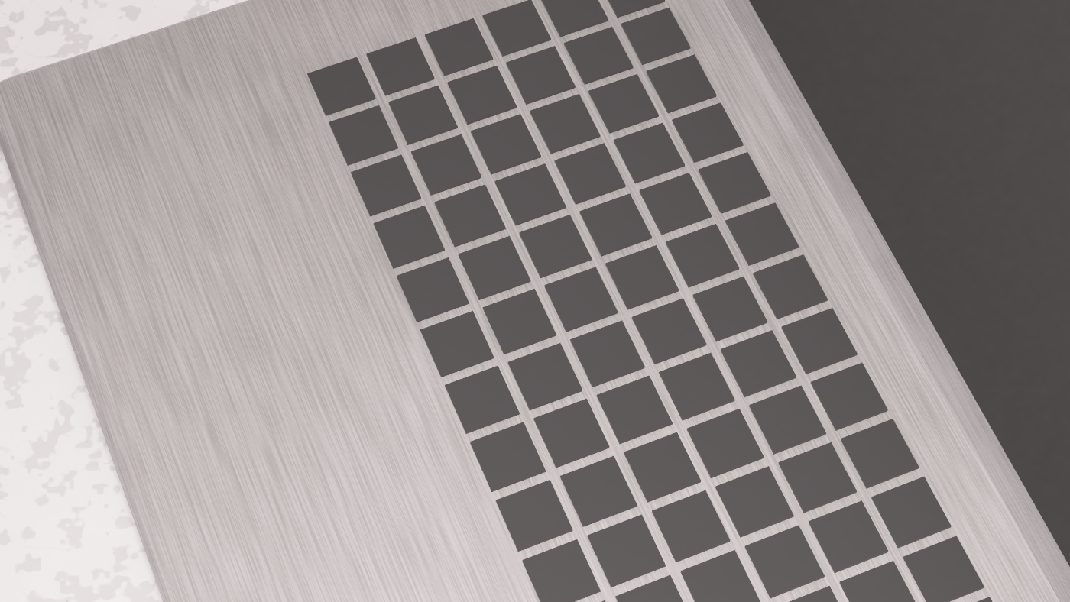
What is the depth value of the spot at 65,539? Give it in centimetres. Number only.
63.0
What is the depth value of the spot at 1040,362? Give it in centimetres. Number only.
60.8
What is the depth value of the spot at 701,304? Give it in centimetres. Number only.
65.2
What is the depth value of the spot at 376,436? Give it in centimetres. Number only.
63.3
